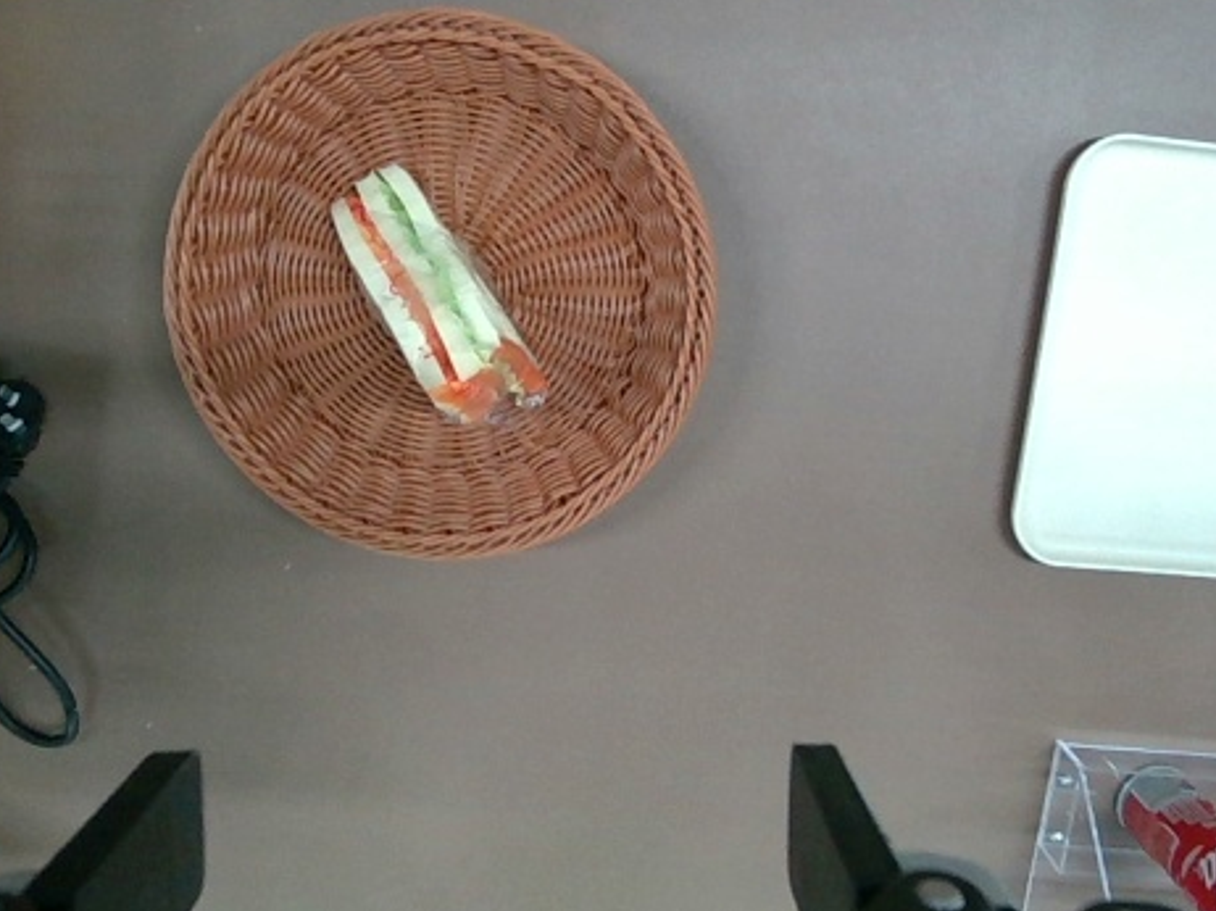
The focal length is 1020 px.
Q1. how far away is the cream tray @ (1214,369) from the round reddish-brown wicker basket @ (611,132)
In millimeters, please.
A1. Estimated: 398 mm.

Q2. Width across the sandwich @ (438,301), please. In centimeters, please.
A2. About 5.1 cm, judging by the image.

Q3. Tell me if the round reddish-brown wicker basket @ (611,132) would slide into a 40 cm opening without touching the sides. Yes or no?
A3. yes

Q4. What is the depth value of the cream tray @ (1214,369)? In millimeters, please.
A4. That's 625 mm.

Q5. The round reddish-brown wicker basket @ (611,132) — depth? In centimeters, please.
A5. It's roughly 54.7 cm from the lens.

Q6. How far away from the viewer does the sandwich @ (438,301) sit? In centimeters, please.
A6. Its depth is about 49.7 cm.

